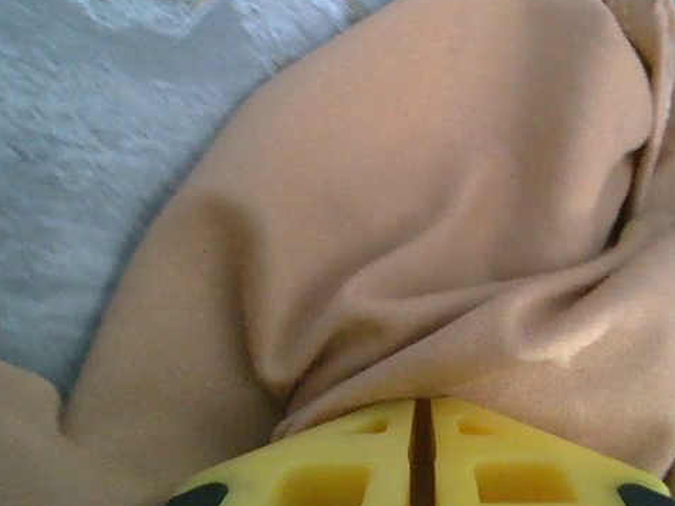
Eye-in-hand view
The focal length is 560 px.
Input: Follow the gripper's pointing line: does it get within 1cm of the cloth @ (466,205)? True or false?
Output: False
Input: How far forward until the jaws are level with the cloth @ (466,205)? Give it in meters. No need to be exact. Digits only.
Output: 0.03
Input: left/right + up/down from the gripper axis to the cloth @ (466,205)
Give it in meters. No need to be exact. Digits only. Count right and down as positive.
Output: [0.01, -0.03]
